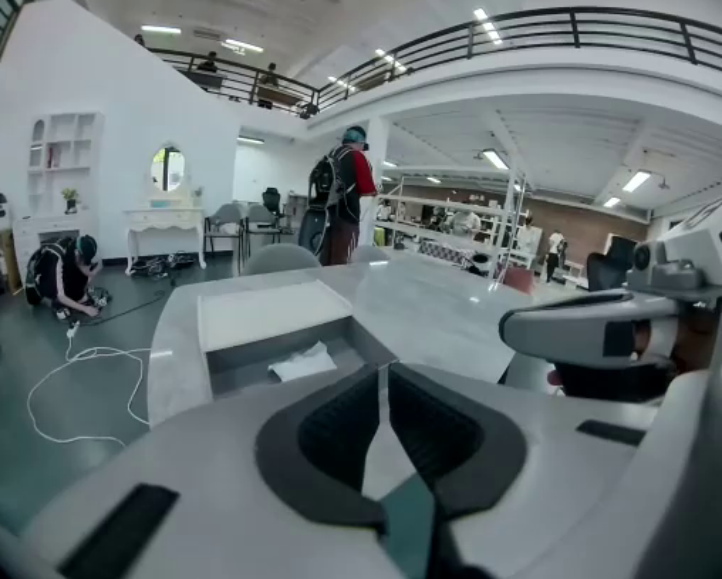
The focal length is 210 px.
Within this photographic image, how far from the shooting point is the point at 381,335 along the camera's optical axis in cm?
45.7

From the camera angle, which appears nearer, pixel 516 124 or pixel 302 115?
pixel 516 124

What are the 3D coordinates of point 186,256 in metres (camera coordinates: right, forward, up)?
(-2.221, 2.338, 0.352)

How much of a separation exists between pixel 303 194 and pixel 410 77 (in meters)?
4.24

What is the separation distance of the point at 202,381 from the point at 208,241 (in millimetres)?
3084

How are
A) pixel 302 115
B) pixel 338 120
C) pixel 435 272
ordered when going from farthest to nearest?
pixel 302 115, pixel 338 120, pixel 435 272

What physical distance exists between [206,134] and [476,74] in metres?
3.31

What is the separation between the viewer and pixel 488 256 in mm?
2227

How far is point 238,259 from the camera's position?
2.77 m

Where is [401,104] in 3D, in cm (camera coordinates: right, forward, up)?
(49.2, 216.6, 241.2)

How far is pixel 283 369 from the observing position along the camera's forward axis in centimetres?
29.5

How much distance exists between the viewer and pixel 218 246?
2823mm

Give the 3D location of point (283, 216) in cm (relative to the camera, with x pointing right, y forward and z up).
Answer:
(-203.3, 522.6, 183.5)

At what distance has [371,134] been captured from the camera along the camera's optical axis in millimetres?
2698

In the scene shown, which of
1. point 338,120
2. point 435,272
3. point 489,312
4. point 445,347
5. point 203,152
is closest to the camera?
point 445,347

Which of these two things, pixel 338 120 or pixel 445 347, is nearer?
pixel 445 347

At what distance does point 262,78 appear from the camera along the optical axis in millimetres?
3119

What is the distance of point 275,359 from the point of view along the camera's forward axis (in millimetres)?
333

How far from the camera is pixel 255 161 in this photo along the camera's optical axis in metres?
4.37

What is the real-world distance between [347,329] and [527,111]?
3529 mm

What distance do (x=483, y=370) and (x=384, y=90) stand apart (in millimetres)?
3413

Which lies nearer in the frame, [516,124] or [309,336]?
[309,336]

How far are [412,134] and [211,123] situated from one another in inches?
141.56
